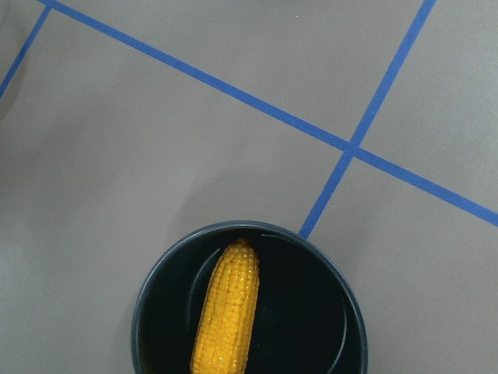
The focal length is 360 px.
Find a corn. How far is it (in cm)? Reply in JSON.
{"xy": [227, 317], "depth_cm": 30.2}
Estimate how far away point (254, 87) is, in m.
0.367
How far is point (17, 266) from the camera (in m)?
0.404
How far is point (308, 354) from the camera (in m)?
0.323
